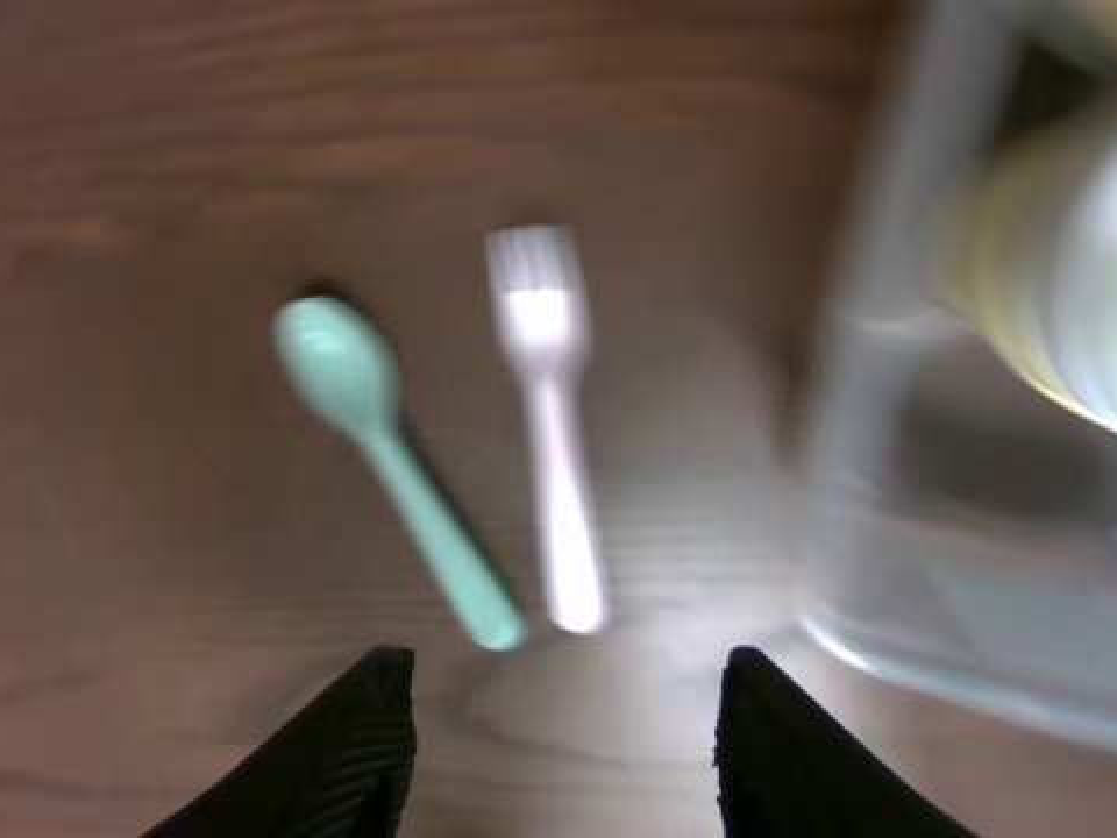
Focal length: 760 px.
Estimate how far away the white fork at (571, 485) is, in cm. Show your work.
Real size ≈ 15.9 cm
Edges: (526, 226), (596, 629)
Apparent size = √((596 − 526)² + (629 − 226)²) = 409 px
Depth = focal length × real size / apparent size = 760 × 15.9 / 409 = 29.5 cm
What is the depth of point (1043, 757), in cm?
30.2
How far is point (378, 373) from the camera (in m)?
0.29
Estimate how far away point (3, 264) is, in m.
0.30
